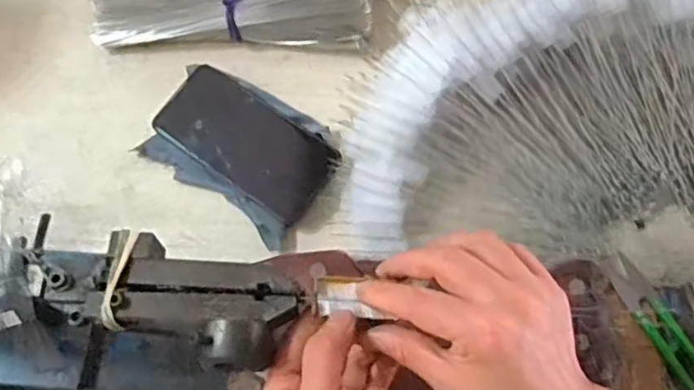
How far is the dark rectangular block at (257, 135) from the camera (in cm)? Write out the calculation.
Endpoints: (174, 93), (318, 193)
Physical size ≈ 15.3 cm
Apparent size = √((318 - 174)² + (193 - 93)²) = 175 px
Focal length ≈ 640 px
Depth = focal length × physical size / apparent size = 640 × 15.3 / 175 = 56.0 cm
